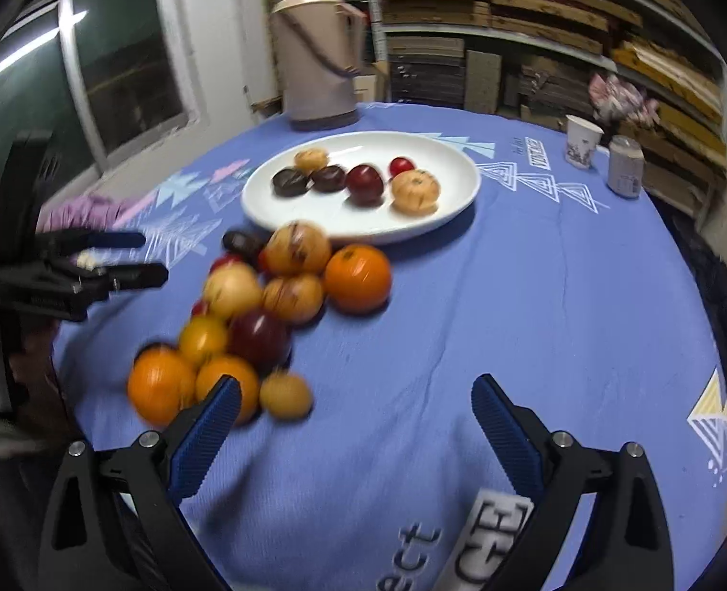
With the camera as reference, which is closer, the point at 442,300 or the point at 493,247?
the point at 442,300

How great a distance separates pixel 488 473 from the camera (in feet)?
0.400

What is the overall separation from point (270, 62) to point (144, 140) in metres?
0.871

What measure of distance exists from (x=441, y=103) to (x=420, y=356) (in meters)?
1.490

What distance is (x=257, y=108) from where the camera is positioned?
4.505ft

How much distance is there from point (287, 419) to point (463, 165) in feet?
1.004

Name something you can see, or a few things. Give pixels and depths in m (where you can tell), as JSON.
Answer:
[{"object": "can", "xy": [625, 167]}, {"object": "beige thermos", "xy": [319, 54], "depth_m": 0.410}, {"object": "paper cup", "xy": [582, 141], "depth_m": 0.346}, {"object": "white plate", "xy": [461, 196]}]

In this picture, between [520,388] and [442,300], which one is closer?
[520,388]

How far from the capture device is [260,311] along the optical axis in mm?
166

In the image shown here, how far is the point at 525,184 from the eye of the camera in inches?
12.90

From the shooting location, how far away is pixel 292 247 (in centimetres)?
17.9

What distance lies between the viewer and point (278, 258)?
0.604ft

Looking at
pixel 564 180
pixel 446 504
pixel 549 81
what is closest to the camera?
pixel 446 504

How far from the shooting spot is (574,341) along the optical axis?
16.8cm

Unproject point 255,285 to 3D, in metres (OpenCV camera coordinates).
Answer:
(-0.072, -0.007, 0.187)

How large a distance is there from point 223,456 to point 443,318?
0.545 feet

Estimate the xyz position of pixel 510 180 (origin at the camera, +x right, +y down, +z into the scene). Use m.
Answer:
(0.196, -0.152, 0.334)

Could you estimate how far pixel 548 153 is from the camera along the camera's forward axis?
415 mm
